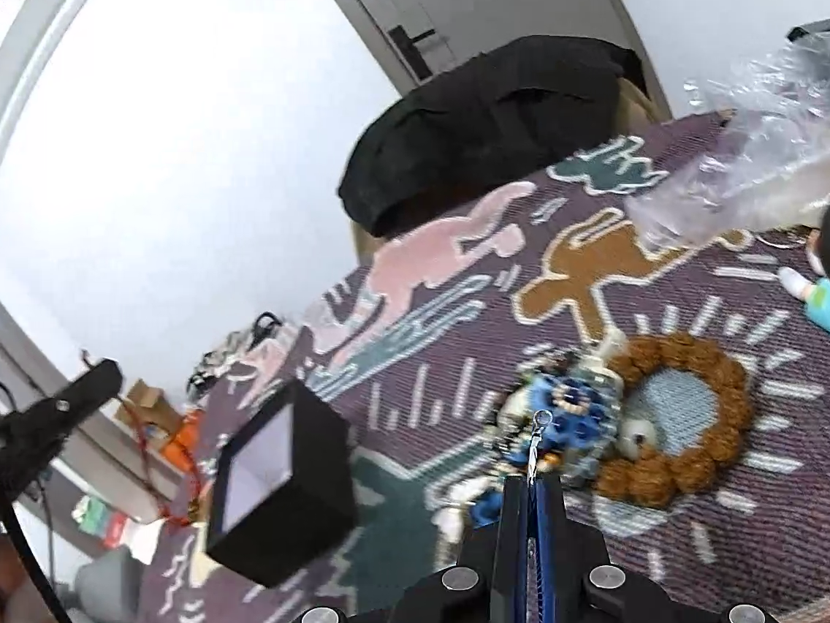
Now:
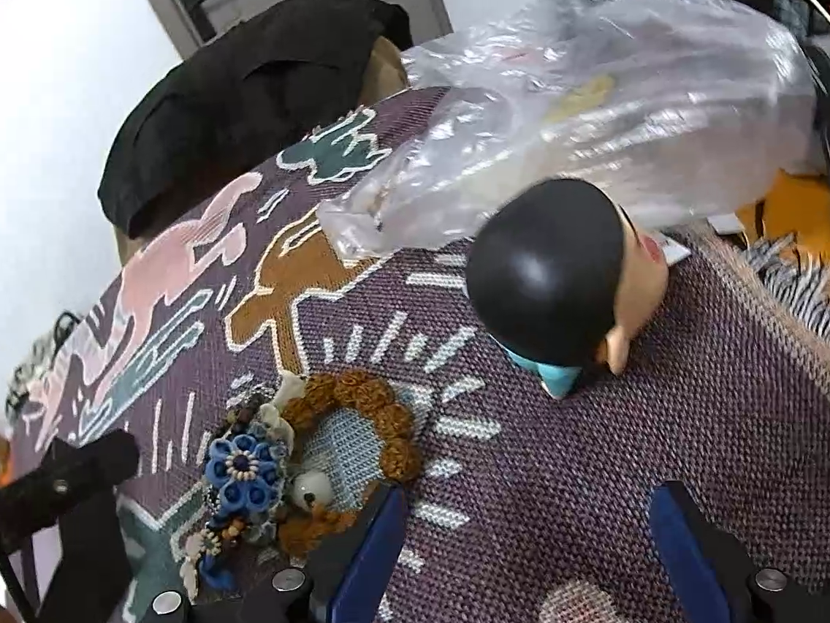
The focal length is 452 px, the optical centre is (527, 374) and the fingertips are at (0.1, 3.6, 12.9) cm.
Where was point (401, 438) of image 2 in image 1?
[738, 389]
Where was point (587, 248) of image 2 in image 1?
out of view
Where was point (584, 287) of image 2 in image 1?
out of view
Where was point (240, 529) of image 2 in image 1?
[554, 464]
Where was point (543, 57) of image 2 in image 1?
[808, 93]
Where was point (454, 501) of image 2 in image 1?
[785, 449]
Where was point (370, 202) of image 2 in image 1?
[678, 202]
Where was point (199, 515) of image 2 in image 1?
[476, 464]
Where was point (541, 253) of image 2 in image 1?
out of view
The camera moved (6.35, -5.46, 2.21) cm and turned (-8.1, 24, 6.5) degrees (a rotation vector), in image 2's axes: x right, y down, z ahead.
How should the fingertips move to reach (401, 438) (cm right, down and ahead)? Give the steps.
Same point in image 1: (738, 389)
Lens distortion: too large to triangulate
Estimated depth ≈ 18.7 cm
Right of the camera ≈ -5.4 cm
Down from the camera ≈ 2.7 cm
Offset = (right, down, depth) − fingertips = (-5.4, 2.7, 18.7) − (0.1, 3.6, 12.9) = (-5.5, -0.9, 5.8) cm
Between the fingers? no
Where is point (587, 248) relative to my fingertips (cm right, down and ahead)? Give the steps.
Same point in image 1: out of view, so can't triangulate
Estimated depth ≈ 12.6 cm
Right of the camera ≈ 1.7 cm
Down from the camera ≈ -3.7 cm
Offset = (right, down, depth) − fingertips = (1.7, -3.7, 12.6) − (0.1, 3.6, 12.9) = (1.6, -7.3, -0.3) cm
Between the fingers? no
